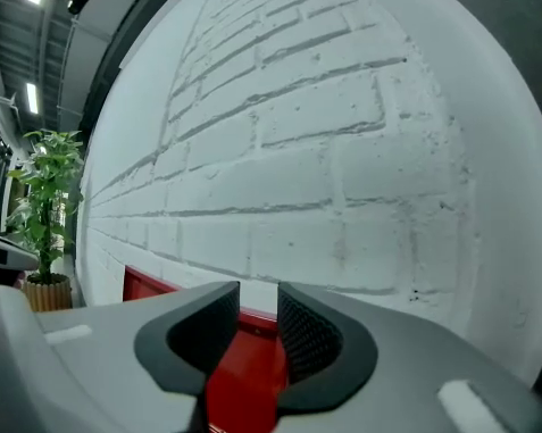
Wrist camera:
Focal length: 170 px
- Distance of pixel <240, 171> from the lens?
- 17.0cm
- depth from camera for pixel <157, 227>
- 25.1cm
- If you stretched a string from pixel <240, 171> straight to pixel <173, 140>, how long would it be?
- 17.6cm
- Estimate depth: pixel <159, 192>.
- 25.5cm
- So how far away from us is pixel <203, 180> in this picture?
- 19.7cm
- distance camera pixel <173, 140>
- 24.8cm
